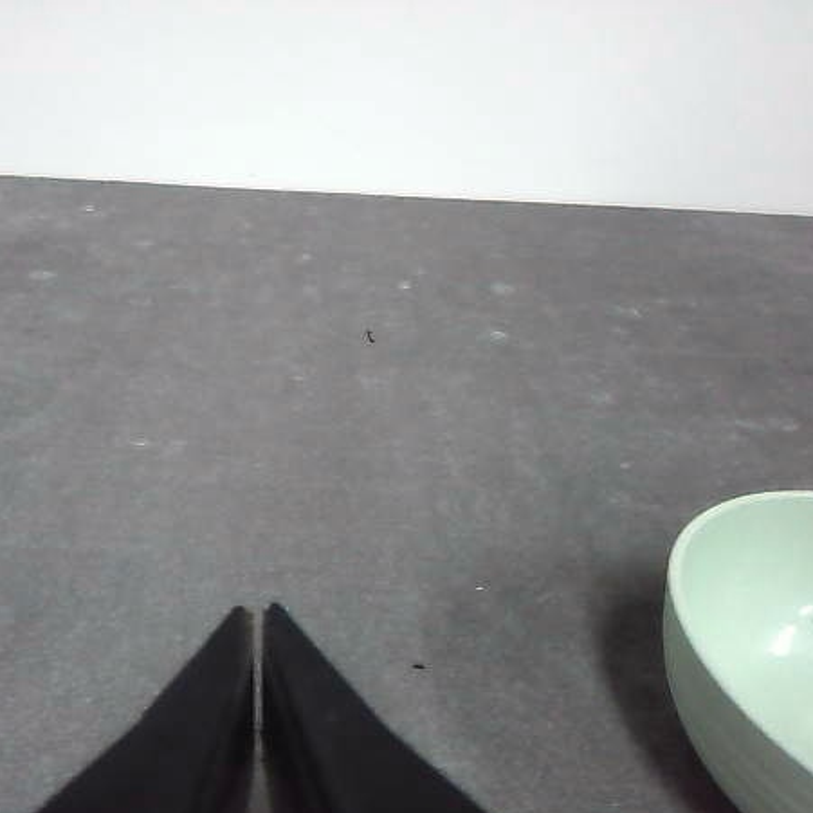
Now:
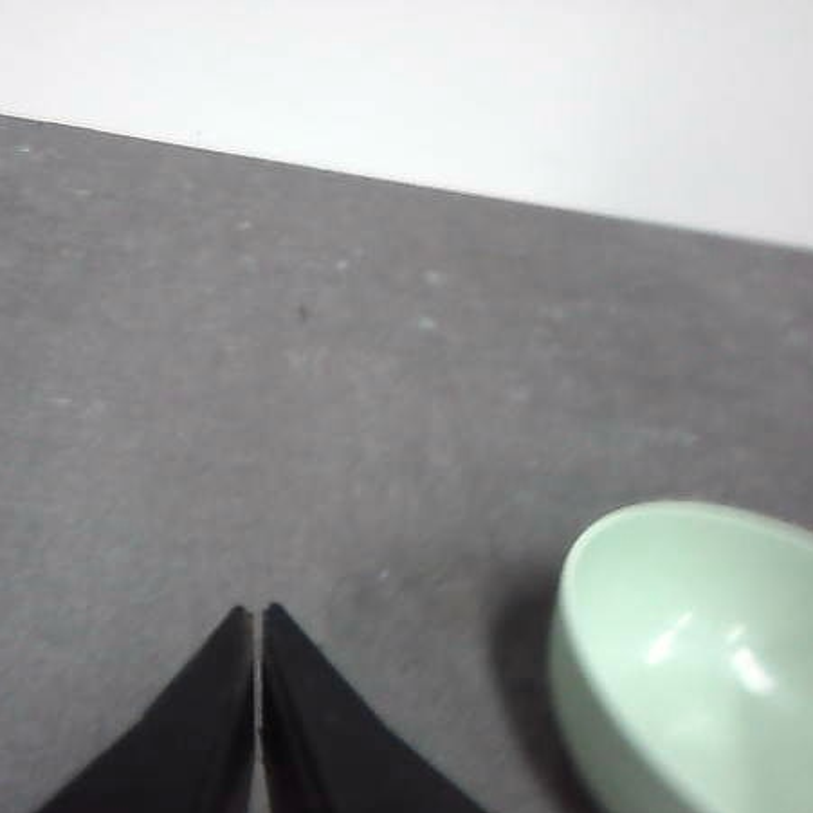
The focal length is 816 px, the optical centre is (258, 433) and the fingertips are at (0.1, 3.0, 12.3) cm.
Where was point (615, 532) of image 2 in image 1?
[720, 525]
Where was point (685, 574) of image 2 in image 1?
[801, 563]
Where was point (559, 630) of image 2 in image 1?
[671, 629]
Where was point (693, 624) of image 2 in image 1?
out of view
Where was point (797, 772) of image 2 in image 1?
out of view
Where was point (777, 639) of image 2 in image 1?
out of view
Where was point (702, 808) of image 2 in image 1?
out of view
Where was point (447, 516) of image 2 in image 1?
[540, 525]
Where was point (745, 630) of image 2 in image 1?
out of view
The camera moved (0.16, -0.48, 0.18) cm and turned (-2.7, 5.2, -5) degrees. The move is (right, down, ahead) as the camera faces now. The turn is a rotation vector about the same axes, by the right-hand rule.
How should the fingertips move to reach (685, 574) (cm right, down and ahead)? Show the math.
Same point in image 1: (801, 563)
Lens distortion: small
With the camera's turn undone = (801, 563) rotated by (2.7, -5.2, 5) degrees = (686, 559)
Parallax in y = 559 - 574 = -15 px
Pixels from centre = 559 - 433 = 126 px
Depth = (focal length * move down - pixels from centre * move ahead) / parallax = (816 * (-0.48) - 126 * 0.18) / (-15) = (-391.68 - 22.68) / (-15) = -414.36 / (-15) = 27.6 cm
Right of the camera = (x - centre x) * depth / focal length = (685 - 258) * 27.6 / 816 = 14.4 cm
Down from the camera = (y - centre y) * depth / focal length = (574 - 433) * 27.6 / 816 = 4.8 cm
From the fingertips = (right, down, depth) - fingertips = (14.4, 4.8, 27.6) - (0.1, 3.0, 12.3) = (14.3, 1.8, 15.3) cm
Between the fingers? no
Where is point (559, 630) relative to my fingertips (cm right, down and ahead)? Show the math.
Same point in image 1: (671, 629)
Lens distortion: small
With the camera's turn undone = (671, 629) rotated by (2.7, -5.2, 5) degrees = (562, 612)
Parallax in y = 612 - 630 = -18 px
Pixels from centre = 612 - 433 = 179 px
Depth = (focal length * move down - pixels from centre * move ahead) / parallax = (816 * (-0.48) - 179 * 0.18) / (-18) = (-391.68 - 32.22) / (-18) = -423.9 / (-18) = 23.5 cm
Right of the camera = (x - centre x) * depth / focal length = (559 - 258) * 23.5 / 816 = 8.7 cm
Down from the camera = (y - centre y) * depth / focal length = (630 - 433) * 23.5 / 816 = 5.7 cm
From the fingertips = (right, down, depth) - fingertips = (8.7, 5.7, 23.5) - (0.1, 3.0, 12.3) = (8.6, 2.7, 11.2) cm
Between the fingers? no
